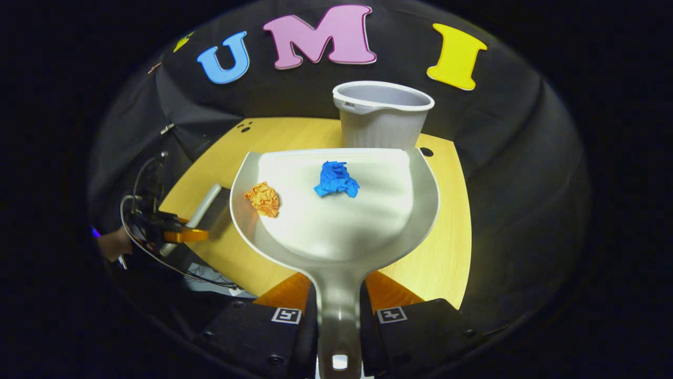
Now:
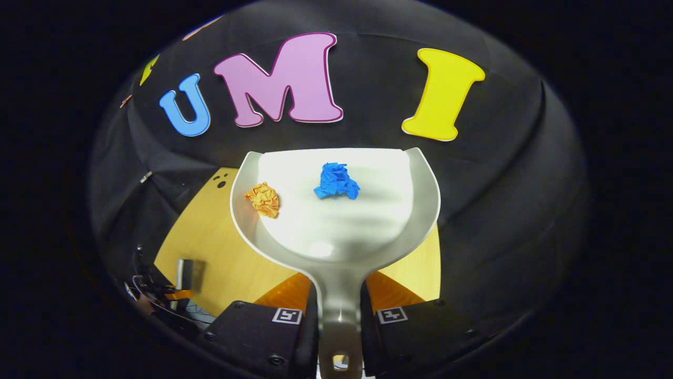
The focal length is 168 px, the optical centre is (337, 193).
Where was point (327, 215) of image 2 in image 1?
[327, 213]
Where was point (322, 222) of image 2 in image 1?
[323, 216]
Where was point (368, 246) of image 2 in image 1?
[369, 243]
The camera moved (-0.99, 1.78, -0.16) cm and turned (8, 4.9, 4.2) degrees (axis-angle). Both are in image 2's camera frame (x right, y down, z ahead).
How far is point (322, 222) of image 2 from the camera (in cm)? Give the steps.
Same point in image 1: (323, 216)
Lens distortion: small
With the camera's turn undone = (323, 216) rotated by (-8, -4.9, -4.2) degrees = (310, 242)
Shift in y = 242 − 222 = 20 px
Pixels from centre = 242 − 193 = 49 px
Depth = (focal length × move down − pixels from centre × move ahead) ÷ shift = (168 × 1.78 − 49 × (-0.16)) ÷ 20 = (299.04 − (-7.84)) ÷ 20 = 306.88 ÷ 20 = 15.3 cm
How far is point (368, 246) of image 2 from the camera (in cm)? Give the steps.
Same point in image 1: (369, 243)
Lens distortion: too large to triangulate
Depth by eye ≈ 14.4 cm
